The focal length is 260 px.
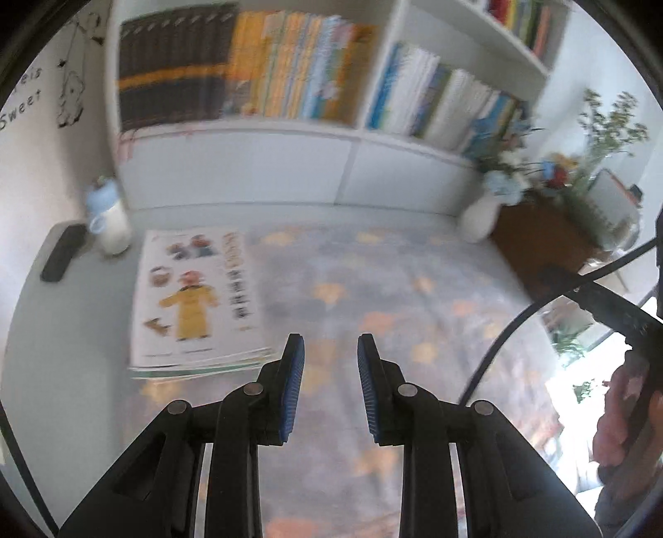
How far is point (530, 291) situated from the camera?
56.3 cm

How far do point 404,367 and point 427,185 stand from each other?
47.4 cm

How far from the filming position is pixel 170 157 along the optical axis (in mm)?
377

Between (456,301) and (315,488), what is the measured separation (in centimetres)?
41.6

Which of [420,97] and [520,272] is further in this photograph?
[520,272]

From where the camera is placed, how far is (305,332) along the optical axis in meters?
0.356

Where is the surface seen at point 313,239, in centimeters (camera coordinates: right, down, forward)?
(-3.2, -7.0, 48.8)

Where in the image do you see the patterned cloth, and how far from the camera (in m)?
(394,315), 0.411 m

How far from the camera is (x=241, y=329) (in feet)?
0.914

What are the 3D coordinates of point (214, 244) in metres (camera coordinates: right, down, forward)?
(-0.171, -0.047, 0.349)

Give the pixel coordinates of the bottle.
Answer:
[109,223]

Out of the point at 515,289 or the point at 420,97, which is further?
the point at 515,289

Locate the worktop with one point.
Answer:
[62, 373]

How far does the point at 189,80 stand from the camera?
0.286 metres

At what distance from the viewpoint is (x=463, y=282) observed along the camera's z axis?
1.678 feet

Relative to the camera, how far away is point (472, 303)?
474 mm

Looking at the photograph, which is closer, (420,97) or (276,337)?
(276,337)

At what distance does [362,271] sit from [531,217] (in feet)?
1.775

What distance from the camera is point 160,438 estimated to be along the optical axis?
5.5 centimetres

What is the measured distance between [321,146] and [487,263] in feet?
1.680
